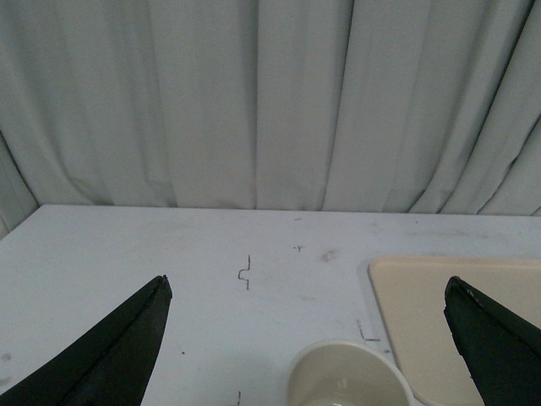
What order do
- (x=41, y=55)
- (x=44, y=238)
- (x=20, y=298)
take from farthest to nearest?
(x=44, y=238) → (x=41, y=55) → (x=20, y=298)

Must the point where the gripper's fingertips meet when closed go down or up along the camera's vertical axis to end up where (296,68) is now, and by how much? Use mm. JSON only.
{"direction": "up", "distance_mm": 209}

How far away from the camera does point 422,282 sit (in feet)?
1.518

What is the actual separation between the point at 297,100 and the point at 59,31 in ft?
1.068

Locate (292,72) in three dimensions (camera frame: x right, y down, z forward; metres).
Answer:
(0.031, -0.184, 0.456)

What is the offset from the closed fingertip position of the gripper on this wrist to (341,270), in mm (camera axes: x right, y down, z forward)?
(94, 68, 383)

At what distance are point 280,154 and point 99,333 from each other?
47.7 cm

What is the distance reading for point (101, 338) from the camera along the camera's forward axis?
0.236ft

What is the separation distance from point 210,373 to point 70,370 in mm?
313

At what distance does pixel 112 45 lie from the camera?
1.435 ft

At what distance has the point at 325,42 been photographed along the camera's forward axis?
1.433ft

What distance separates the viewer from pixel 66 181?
1.895 feet

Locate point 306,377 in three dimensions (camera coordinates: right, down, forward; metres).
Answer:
(0.031, 0.143, 0.283)

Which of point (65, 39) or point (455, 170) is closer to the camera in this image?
point (65, 39)

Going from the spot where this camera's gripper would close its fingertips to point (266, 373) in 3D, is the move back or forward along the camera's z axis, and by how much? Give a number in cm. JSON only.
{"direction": "forward", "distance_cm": 24.3}

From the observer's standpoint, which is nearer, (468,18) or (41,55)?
(468,18)

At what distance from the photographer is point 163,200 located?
1.984 ft

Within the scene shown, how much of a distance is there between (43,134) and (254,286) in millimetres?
402

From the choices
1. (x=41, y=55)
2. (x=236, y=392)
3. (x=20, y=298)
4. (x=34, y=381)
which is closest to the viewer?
(x=34, y=381)

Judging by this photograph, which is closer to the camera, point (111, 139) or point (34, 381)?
point (34, 381)

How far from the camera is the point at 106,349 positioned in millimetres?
69

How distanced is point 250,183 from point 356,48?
0.848 ft

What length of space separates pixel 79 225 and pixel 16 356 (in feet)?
0.842

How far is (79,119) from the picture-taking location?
1.662 ft

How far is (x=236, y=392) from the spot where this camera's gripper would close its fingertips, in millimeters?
278

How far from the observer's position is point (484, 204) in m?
0.606

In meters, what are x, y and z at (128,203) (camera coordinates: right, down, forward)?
(-0.255, -0.008, 0.606)
